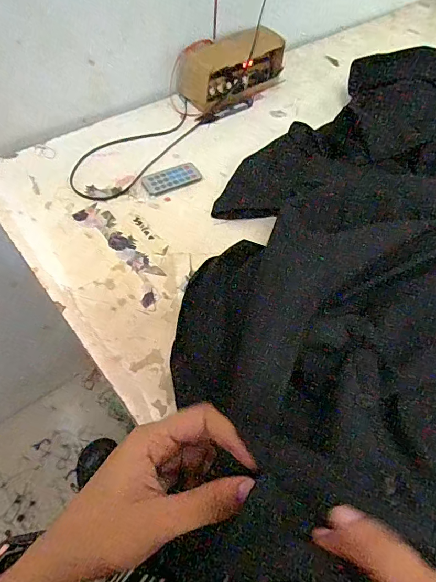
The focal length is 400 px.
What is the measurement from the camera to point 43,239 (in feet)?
1.707

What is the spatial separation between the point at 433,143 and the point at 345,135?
0.120 metres

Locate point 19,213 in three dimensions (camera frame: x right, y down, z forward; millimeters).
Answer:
(-265, -103, 534)

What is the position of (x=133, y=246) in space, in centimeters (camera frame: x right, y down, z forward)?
(-11.0, -5.8, 52.6)

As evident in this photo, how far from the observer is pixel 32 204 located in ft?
1.793

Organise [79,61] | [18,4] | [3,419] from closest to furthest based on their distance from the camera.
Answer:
[18,4] < [79,61] < [3,419]

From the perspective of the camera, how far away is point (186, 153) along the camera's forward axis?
63.4 cm

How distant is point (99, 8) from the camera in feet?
1.811

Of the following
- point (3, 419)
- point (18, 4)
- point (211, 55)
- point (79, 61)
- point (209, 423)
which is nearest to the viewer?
point (209, 423)

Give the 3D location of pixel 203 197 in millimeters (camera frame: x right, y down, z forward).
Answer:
(-21, -135, 577)

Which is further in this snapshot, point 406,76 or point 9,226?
point 406,76

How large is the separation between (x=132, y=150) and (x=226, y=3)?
0.994 ft

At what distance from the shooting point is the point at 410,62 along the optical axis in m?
0.640

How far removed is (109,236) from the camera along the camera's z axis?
53.1 centimetres

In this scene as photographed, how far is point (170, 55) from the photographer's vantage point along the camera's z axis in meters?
0.675

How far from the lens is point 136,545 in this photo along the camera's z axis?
8.62 inches

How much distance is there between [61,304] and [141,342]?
0.109 meters

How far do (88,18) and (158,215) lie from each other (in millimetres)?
290

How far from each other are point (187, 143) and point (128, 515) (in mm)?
558

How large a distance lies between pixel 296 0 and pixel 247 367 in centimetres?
75.9

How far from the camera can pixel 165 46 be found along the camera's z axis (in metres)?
0.660

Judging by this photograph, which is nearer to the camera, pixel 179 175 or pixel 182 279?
pixel 182 279
